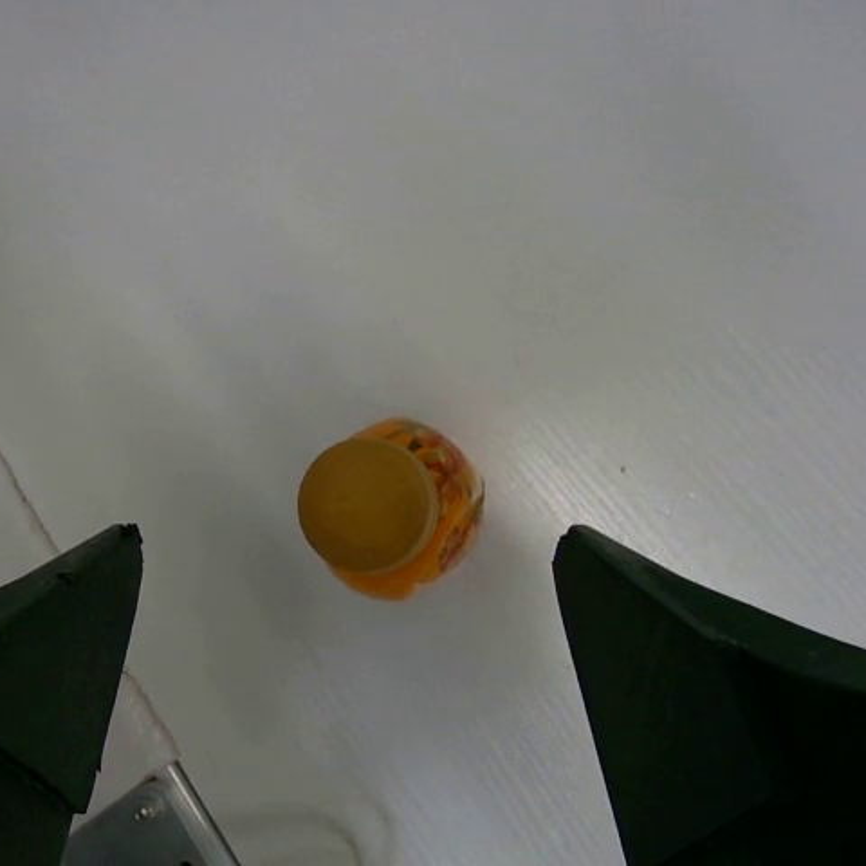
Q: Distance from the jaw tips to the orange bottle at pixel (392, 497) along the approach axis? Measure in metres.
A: ~0.038 m
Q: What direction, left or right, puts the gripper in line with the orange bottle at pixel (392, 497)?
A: right
